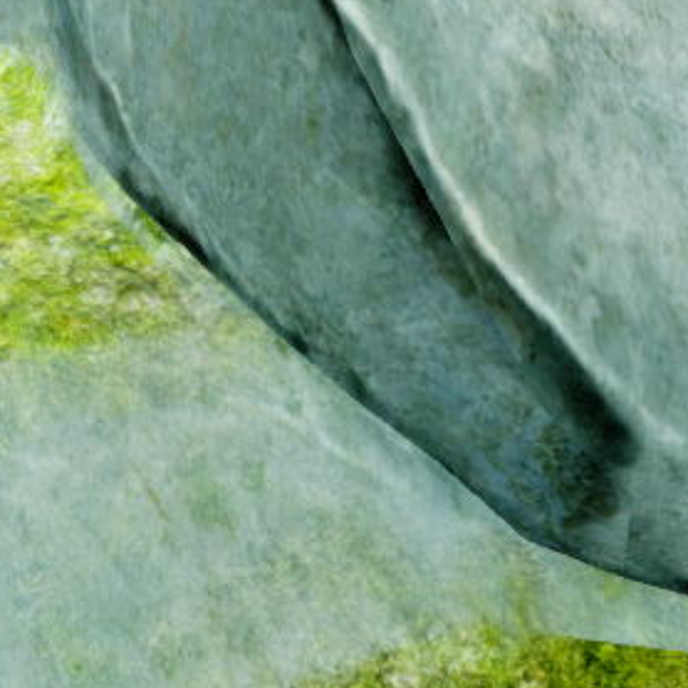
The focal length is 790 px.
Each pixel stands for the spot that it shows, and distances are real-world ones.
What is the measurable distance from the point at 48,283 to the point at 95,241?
0.58 ft

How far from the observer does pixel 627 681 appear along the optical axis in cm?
126

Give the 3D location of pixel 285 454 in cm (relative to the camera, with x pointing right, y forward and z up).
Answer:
(-10, 130, -18)

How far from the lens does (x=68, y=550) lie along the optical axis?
1110 mm

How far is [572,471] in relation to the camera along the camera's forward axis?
1.19 m

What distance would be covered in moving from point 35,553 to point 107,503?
121mm

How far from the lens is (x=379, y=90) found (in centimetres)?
104

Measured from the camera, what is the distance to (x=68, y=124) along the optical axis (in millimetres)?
1693

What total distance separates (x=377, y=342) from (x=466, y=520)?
0.34m

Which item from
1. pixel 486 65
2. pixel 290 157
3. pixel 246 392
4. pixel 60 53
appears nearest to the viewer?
pixel 486 65

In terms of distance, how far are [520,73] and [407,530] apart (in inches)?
28.9

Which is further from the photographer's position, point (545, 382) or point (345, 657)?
point (345, 657)

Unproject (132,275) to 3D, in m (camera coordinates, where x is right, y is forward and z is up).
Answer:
(-0.39, 1.41, 0.13)

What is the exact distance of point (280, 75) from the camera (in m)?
1.14

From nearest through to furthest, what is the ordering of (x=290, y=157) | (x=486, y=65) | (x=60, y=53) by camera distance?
(x=486, y=65)
(x=290, y=157)
(x=60, y=53)

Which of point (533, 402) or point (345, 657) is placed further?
point (345, 657)

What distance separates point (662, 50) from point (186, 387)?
851 mm

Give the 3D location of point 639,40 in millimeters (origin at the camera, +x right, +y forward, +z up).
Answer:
(401, 1132, 422)

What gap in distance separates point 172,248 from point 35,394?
44cm

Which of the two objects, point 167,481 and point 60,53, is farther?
point 60,53

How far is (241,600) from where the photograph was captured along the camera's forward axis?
1237 mm

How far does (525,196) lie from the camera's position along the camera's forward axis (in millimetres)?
1082

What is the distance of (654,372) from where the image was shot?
44.3 inches
